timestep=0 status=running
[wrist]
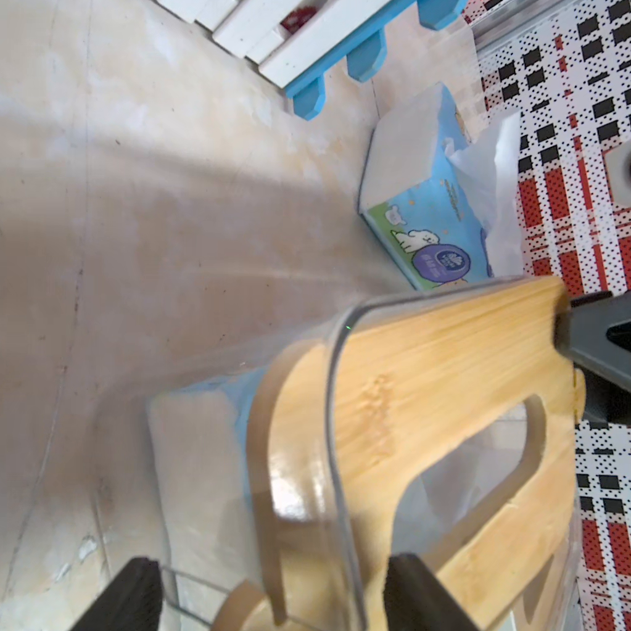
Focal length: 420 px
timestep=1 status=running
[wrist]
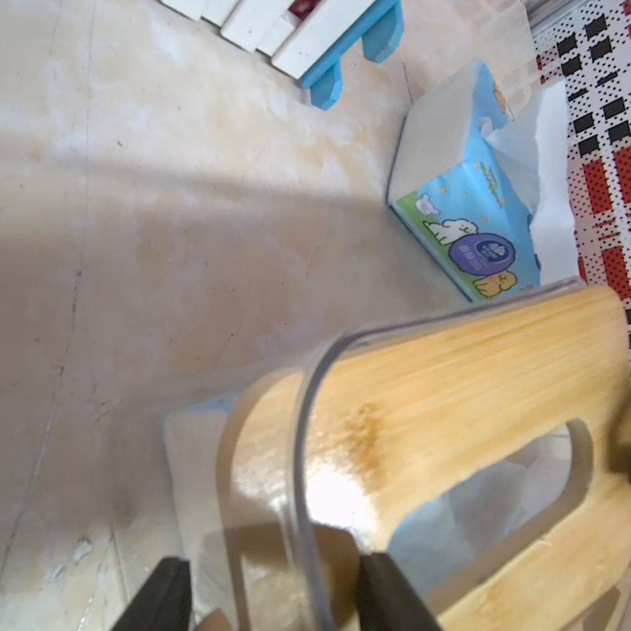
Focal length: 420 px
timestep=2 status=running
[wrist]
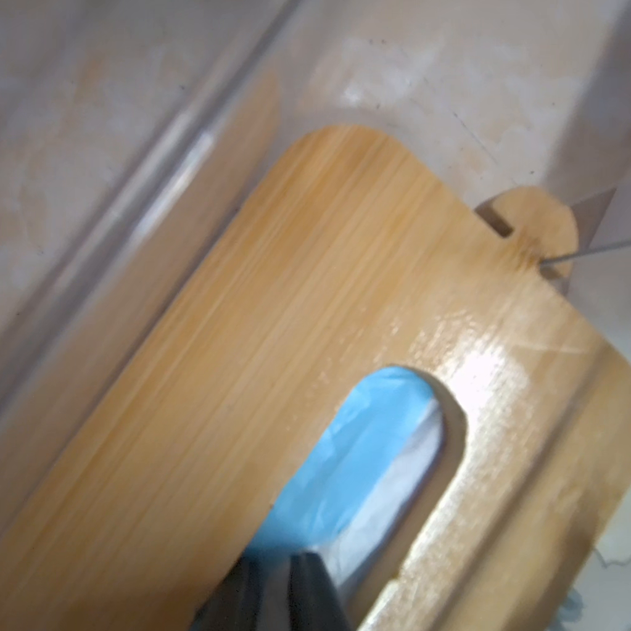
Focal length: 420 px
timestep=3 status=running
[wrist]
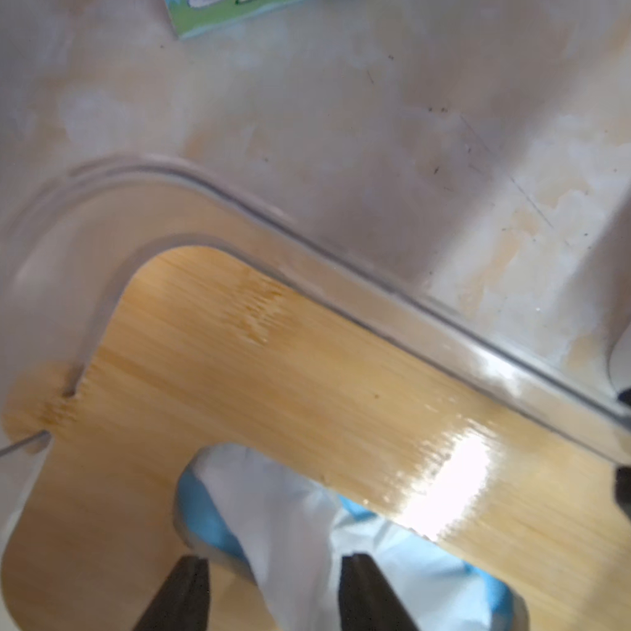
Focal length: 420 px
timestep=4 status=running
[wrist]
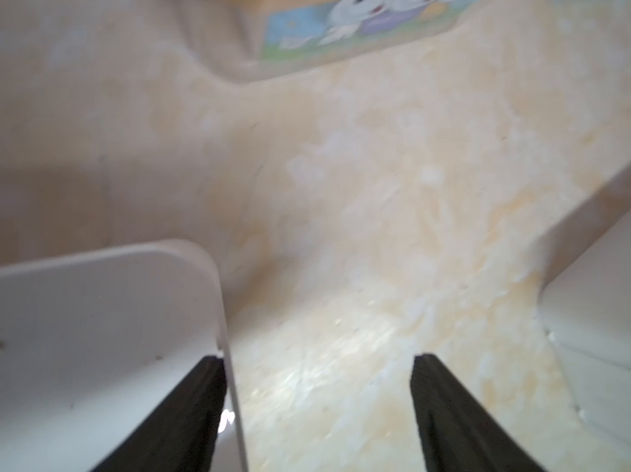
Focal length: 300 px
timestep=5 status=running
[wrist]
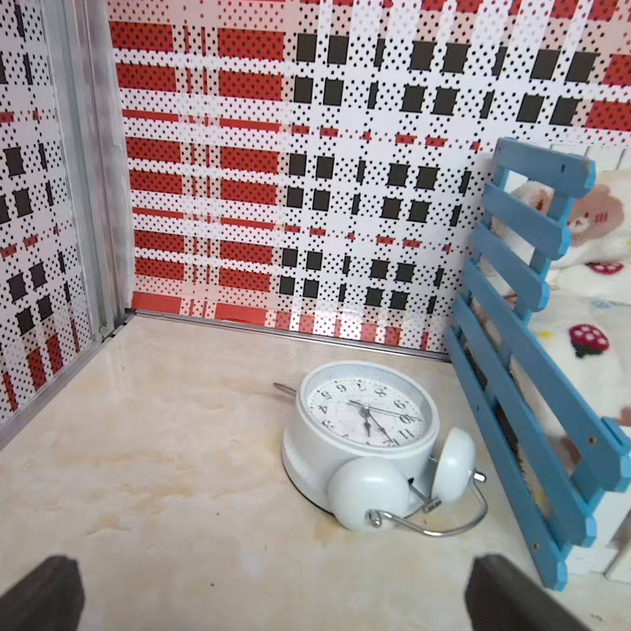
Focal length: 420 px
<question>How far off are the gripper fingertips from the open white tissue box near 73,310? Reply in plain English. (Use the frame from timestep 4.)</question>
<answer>About 10.2 cm straight-line.</answer>
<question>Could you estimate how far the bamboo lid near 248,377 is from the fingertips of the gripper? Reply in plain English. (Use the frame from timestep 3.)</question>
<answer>About 4.4 cm straight-line.</answer>
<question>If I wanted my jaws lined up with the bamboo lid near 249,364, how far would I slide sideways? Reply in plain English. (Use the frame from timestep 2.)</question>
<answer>My estimate is 0.4 cm left.</answer>
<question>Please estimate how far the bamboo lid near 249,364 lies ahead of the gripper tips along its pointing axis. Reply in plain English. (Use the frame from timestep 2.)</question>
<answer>Estimated 1.2 cm.</answer>
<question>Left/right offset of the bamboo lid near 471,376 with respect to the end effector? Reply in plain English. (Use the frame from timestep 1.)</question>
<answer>5.6 cm right.</answer>
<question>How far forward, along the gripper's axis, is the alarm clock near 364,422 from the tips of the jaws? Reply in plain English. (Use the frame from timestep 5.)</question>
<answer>18.1 cm or so.</answer>
